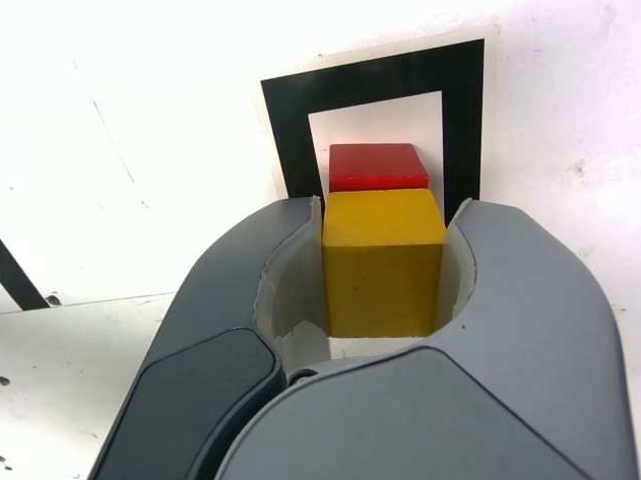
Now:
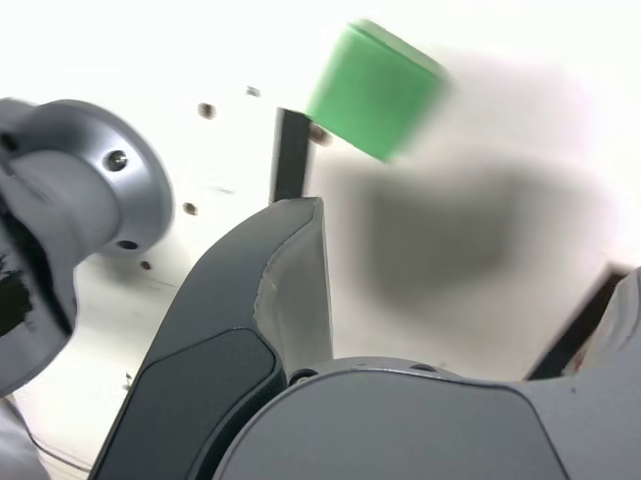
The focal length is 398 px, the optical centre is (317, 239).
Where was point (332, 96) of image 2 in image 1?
out of view
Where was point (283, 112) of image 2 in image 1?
out of view
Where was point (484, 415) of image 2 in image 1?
on the gripper
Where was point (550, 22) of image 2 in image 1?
out of view
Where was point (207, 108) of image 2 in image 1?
out of view
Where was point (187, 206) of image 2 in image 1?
out of view
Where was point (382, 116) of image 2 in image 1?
out of view
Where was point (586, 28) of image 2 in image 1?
out of view
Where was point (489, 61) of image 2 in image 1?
out of view
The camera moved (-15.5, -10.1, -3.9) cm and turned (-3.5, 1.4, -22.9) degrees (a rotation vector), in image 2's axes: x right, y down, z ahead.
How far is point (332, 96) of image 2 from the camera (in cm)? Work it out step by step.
In image 1: out of view, so can't triangulate
Depth ≈ 15.7 cm
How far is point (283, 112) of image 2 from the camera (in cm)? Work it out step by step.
In image 1: out of view, so can't triangulate
Depth ≈ 20.6 cm
